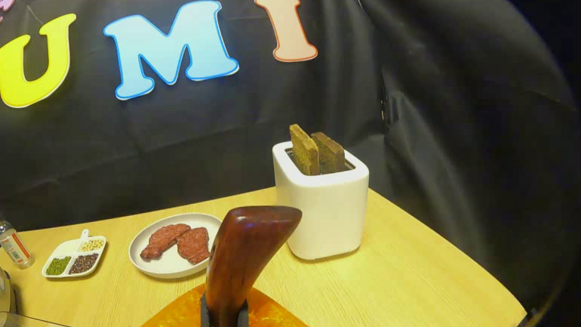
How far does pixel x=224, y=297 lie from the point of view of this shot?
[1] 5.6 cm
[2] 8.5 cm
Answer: 2
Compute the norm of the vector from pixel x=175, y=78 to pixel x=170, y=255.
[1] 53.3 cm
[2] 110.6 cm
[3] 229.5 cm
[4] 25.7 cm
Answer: 1
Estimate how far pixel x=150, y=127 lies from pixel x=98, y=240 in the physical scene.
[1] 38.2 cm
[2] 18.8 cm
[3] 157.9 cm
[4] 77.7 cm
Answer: 1
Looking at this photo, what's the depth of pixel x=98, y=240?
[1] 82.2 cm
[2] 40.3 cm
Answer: 2
